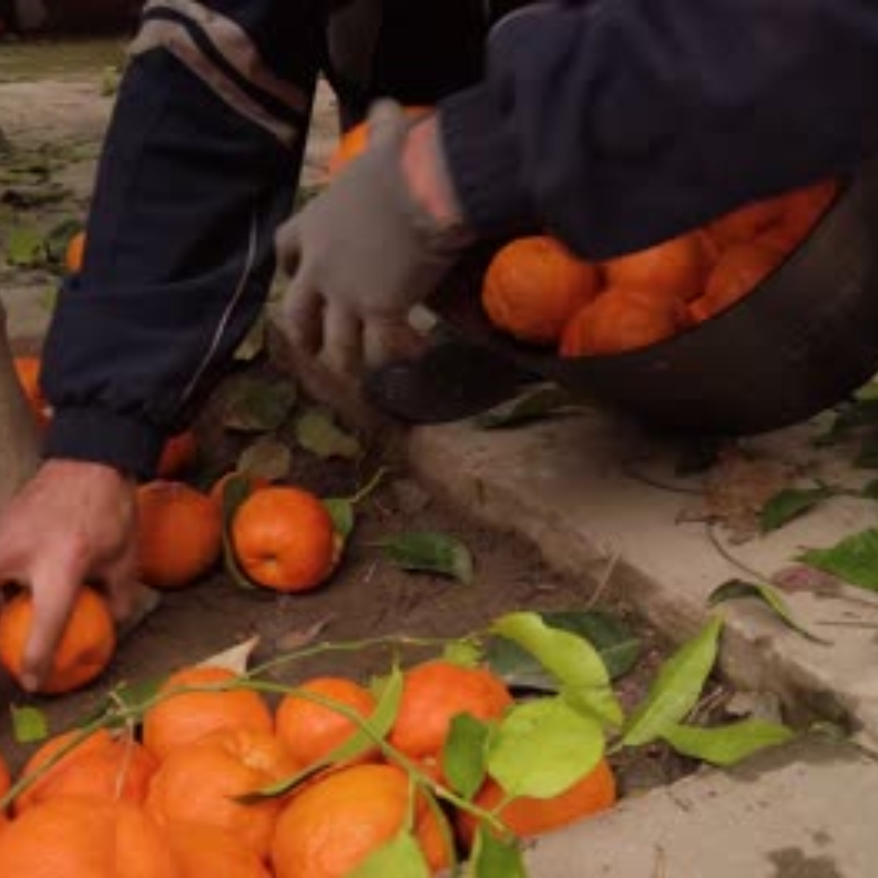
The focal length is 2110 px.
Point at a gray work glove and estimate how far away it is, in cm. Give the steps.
Location: (364, 254)
Endpoints: (337, 367), (397, 104)
Size in pixels = √((397 − 337)² + (367 − 104)²) = 270 px
Real size ≈ 14.2 cm
Distance = focal length × real size ÷ size in pixels = 2110 × 14.2 ÷ 270 = 111.0 cm
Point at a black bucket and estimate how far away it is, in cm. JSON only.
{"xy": [749, 337], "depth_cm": 128.5}
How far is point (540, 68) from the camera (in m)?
1.037
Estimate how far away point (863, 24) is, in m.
0.986
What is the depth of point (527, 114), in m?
1.043
